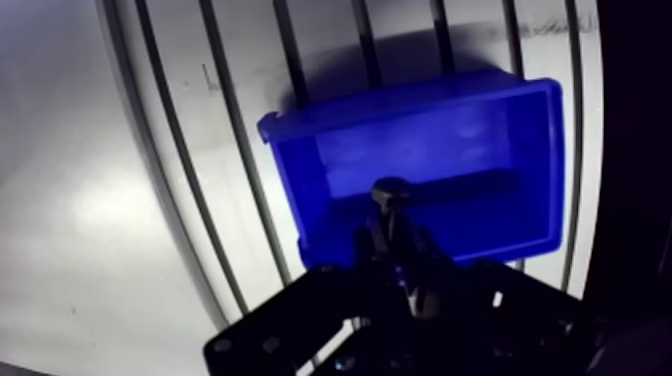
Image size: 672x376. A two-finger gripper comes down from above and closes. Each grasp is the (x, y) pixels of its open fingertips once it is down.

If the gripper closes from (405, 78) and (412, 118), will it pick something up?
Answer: Yes

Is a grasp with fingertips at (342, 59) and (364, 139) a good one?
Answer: No

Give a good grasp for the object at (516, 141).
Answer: [[398, 74], [408, 124]]

